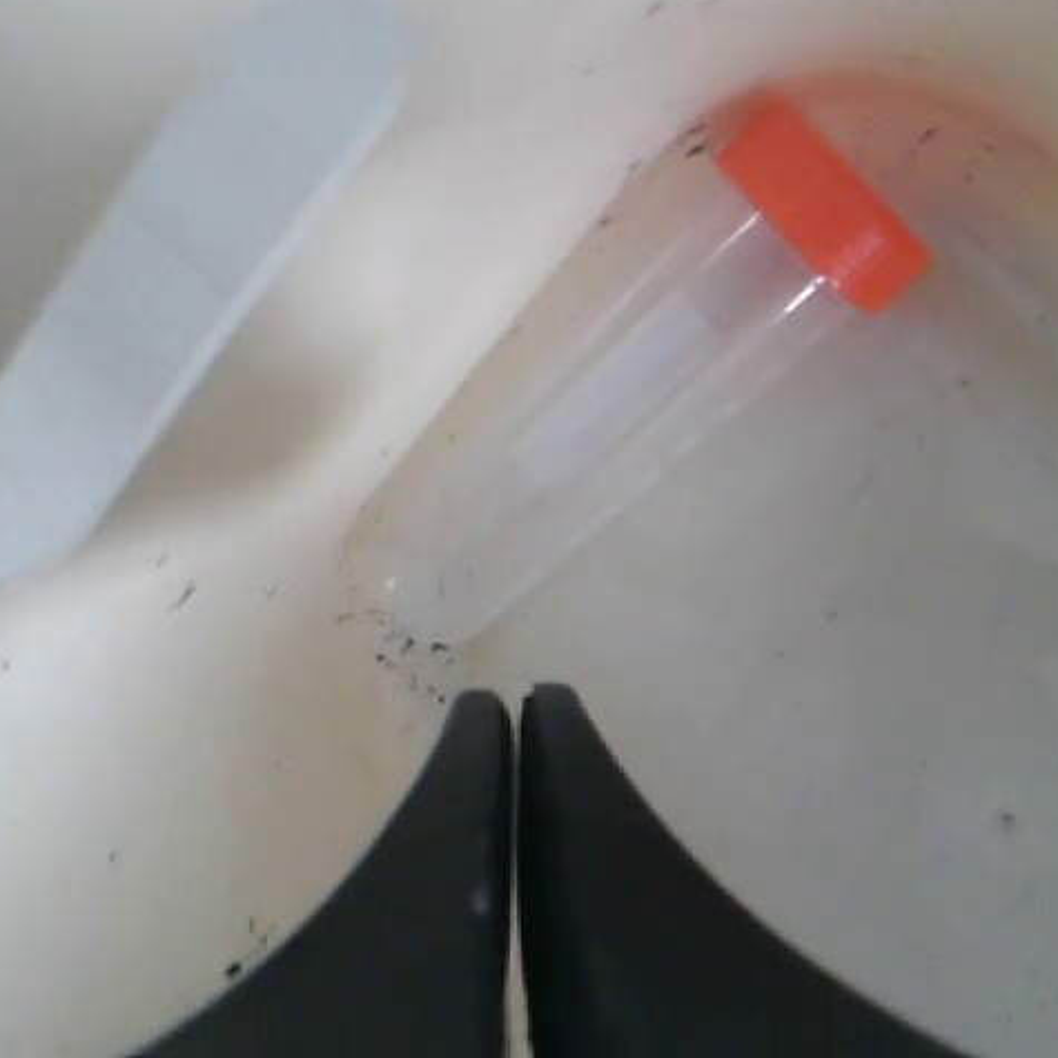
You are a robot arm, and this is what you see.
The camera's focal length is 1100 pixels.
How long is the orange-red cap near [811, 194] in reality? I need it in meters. About 0.036 meters
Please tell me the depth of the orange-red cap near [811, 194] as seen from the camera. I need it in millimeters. About 171 millimeters
